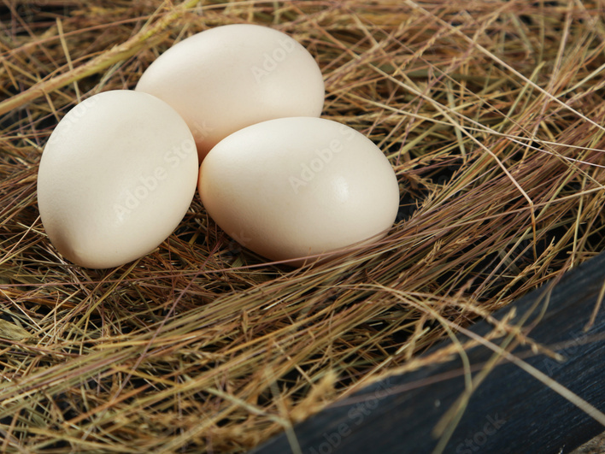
The true width of the egg located at x=299, y=187 is 0.040 metres.
